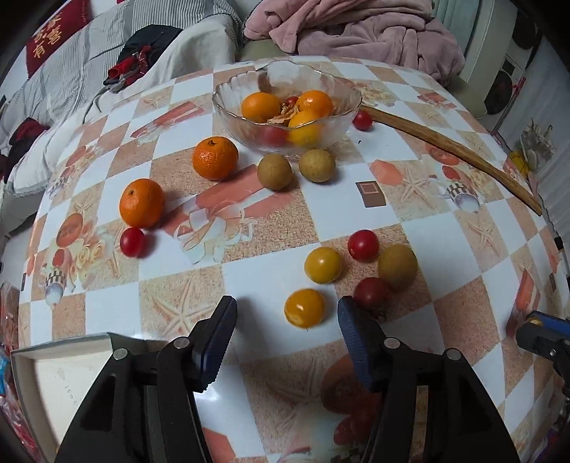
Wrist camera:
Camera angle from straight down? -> about 28 degrees
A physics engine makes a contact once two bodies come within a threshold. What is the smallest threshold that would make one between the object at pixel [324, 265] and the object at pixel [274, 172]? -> about 56 millimeters
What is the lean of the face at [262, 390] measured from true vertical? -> about 90 degrees
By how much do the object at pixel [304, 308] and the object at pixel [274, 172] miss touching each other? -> about 76 millimeters
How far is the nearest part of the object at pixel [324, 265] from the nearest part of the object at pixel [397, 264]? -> about 22 millimeters
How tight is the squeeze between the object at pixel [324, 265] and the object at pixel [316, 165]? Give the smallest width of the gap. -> about 56 millimeters
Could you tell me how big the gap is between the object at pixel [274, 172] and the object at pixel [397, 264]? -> about 80 millimeters
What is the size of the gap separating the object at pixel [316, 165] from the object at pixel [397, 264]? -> about 67 millimeters
